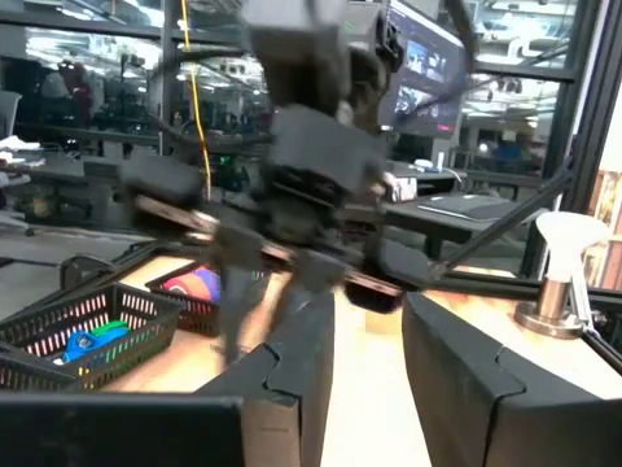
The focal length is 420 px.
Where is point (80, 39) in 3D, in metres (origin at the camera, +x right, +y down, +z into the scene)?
(-1.845, -1.557, 3.433)

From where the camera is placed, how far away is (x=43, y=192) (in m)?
3.570

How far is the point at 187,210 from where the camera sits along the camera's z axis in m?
0.244

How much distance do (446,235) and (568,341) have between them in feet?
1.736

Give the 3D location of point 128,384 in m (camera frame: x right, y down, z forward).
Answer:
(-0.177, 0.147, 0.412)

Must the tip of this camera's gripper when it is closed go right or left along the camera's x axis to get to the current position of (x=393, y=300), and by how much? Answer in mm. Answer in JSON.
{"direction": "right", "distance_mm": 42}

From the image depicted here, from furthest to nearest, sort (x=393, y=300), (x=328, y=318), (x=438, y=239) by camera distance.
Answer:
1. (x=438, y=239)
2. (x=393, y=300)
3. (x=328, y=318)

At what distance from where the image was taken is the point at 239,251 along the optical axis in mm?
242

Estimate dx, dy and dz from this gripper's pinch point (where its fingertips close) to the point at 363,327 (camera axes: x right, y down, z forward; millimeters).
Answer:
(59, 110, 470)

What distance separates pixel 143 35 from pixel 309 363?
12.761ft

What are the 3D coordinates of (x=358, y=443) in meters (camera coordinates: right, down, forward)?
(0.041, 0.183, 0.361)

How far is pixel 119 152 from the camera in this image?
355.4 centimetres

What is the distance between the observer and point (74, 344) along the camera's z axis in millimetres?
438

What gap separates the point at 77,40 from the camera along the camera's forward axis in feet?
11.278

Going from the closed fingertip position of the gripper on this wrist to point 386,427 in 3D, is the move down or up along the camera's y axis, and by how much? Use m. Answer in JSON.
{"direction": "down", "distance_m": 0.159}

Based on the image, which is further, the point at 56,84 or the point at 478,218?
the point at 56,84

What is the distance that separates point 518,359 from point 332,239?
18.4 cm

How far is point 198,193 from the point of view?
0.237 meters

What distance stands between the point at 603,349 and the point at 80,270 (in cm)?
76.6

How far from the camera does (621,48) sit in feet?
2.003

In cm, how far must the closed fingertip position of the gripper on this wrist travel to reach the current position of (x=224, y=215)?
15.2

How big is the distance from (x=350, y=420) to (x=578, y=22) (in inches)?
146.67

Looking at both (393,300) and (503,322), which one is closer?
(393,300)

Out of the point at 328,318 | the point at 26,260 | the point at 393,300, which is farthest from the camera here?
the point at 26,260

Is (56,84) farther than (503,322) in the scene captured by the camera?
Yes

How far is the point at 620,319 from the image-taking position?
0.702 metres

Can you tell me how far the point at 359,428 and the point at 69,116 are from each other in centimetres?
392.0
